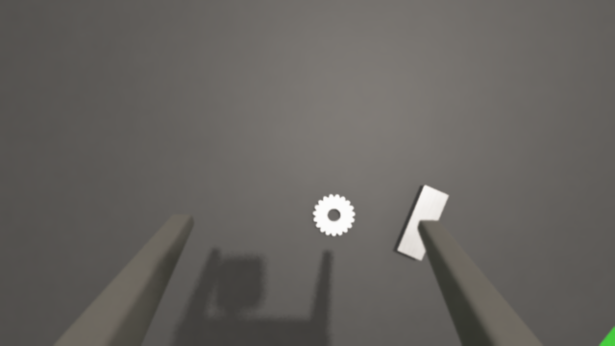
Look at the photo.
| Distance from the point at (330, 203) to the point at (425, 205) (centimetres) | 8.6 cm |
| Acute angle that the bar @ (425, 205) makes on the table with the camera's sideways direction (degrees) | 67° |
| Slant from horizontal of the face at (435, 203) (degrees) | 0° |
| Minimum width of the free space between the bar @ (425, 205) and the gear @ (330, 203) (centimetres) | 4.6 cm |
